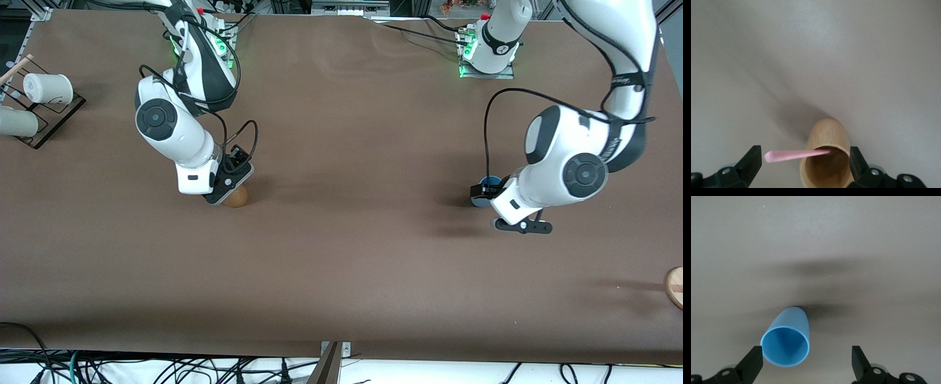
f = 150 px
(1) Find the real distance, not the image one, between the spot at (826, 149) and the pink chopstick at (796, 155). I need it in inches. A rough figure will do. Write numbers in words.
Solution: Four inches
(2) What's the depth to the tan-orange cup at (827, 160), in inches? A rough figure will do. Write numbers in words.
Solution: Eleven inches
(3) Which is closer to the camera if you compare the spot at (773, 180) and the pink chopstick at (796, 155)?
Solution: The pink chopstick at (796, 155)
